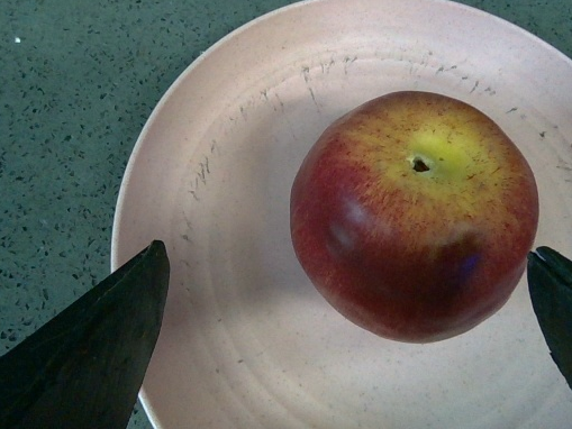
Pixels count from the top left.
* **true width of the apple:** 3 inches
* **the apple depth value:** 5 inches
